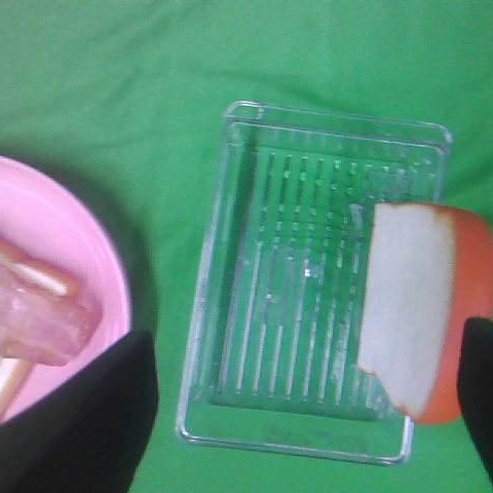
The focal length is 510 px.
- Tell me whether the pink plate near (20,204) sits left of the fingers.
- Yes
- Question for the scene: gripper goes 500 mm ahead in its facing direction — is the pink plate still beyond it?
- No
